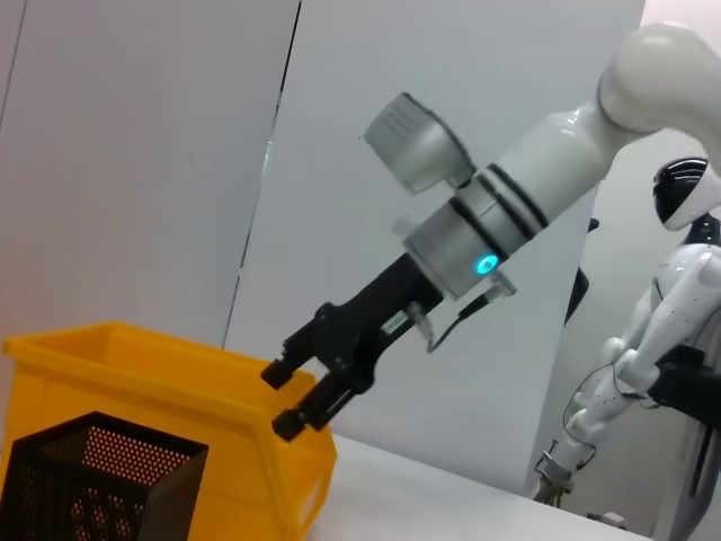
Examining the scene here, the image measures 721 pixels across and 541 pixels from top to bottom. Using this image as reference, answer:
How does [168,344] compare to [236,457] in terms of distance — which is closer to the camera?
[236,457]

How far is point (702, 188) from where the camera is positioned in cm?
184.0

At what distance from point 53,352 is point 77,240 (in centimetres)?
17.6

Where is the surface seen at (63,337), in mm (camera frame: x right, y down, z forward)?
(-212, 47, 506)

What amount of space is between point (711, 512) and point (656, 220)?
953mm

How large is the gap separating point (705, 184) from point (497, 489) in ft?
4.637

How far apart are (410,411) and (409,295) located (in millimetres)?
342

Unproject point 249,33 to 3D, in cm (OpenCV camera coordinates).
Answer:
(-11.4, -26.5, 76.3)

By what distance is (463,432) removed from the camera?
800 mm

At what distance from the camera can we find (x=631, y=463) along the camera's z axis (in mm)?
2310

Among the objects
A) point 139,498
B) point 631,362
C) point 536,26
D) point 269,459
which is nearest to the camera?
point 139,498

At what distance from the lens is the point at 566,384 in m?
2.372

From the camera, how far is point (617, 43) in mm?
758

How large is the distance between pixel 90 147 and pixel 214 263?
0.256m

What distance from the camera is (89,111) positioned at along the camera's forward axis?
573 millimetres

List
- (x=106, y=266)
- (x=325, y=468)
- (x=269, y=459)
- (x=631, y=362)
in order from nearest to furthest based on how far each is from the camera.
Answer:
(x=269, y=459) → (x=325, y=468) → (x=106, y=266) → (x=631, y=362)

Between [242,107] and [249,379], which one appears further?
[242,107]

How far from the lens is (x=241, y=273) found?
87.0 centimetres

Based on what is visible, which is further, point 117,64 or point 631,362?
point 631,362

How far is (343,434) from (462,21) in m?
0.506

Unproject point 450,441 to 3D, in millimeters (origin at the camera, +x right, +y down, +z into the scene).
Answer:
(113, 196, 804)

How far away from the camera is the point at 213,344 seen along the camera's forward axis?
0.863 metres

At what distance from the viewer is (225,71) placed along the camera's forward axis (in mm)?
740
